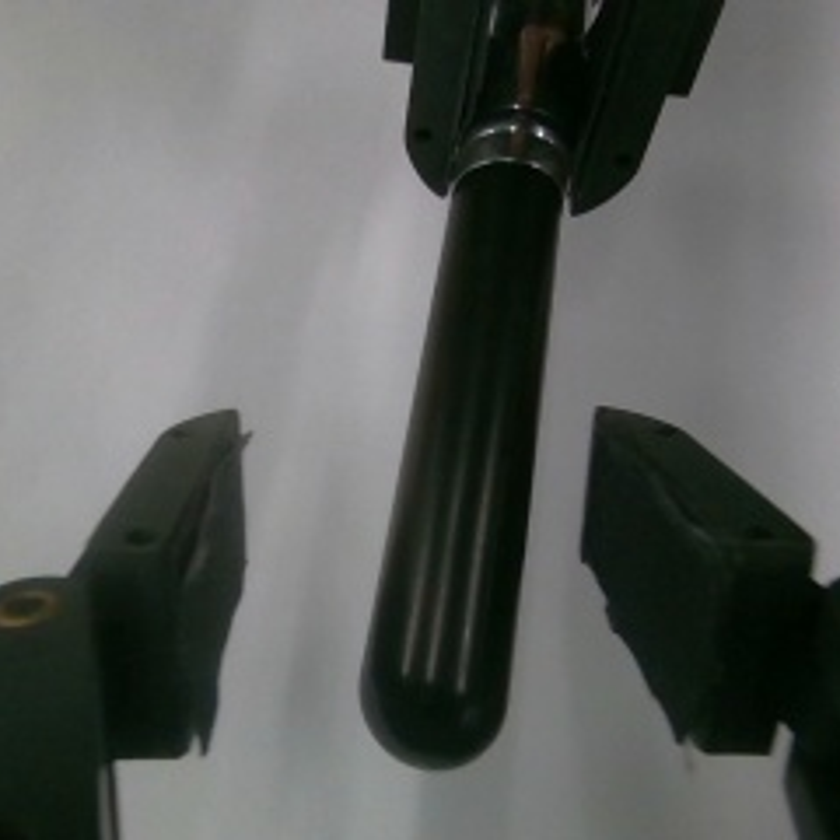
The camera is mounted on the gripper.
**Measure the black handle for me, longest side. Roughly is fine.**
My estimate is 0.08 m.

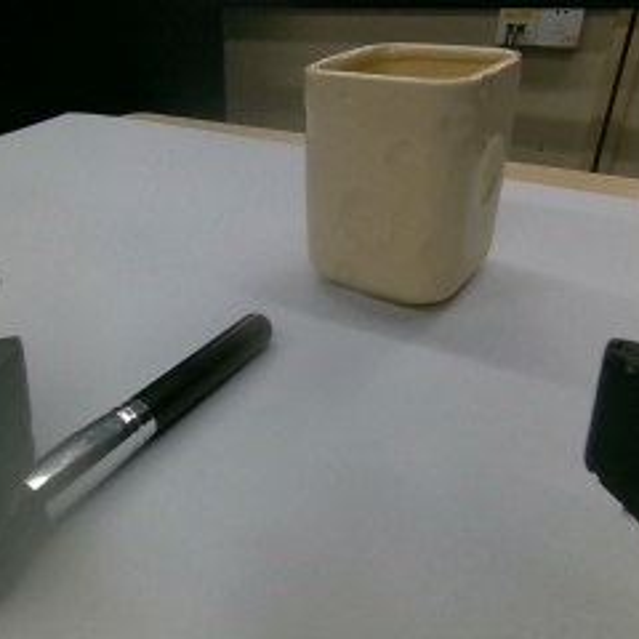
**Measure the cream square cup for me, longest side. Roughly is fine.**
My estimate is 0.13 m.

